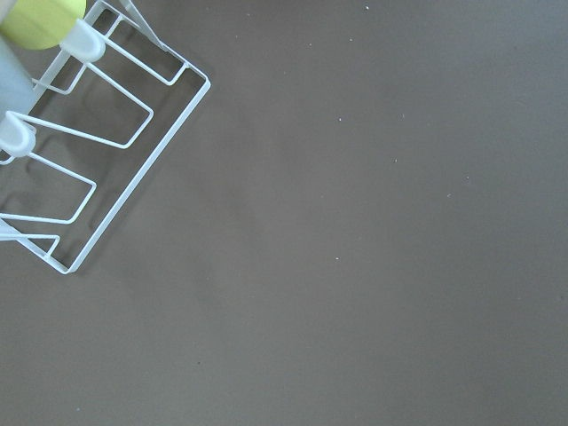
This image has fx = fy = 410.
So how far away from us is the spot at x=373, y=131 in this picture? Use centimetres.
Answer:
39.6 cm
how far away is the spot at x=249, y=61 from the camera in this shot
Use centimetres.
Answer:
39.8 cm
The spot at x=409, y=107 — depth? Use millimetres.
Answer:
396 mm
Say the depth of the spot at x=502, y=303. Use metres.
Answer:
0.391 m
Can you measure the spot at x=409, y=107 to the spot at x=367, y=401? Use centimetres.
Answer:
28.2 cm
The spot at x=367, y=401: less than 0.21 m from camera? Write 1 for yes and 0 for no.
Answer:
0
